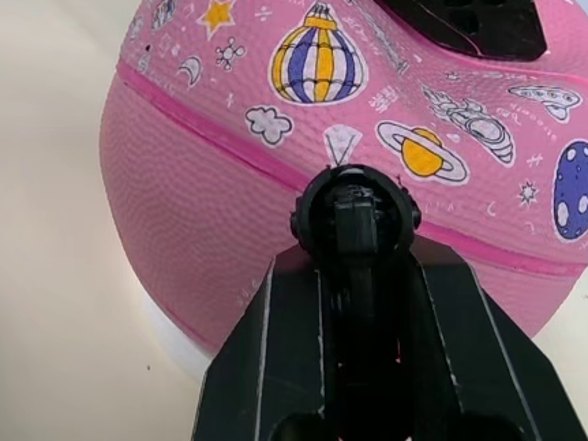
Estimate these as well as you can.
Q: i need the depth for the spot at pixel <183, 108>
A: about 4.8 inches
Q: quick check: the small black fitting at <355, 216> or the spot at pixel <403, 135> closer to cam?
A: the small black fitting at <355, 216>
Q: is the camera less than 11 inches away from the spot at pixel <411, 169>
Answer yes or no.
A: yes
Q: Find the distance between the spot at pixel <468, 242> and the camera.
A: about 4.5 inches
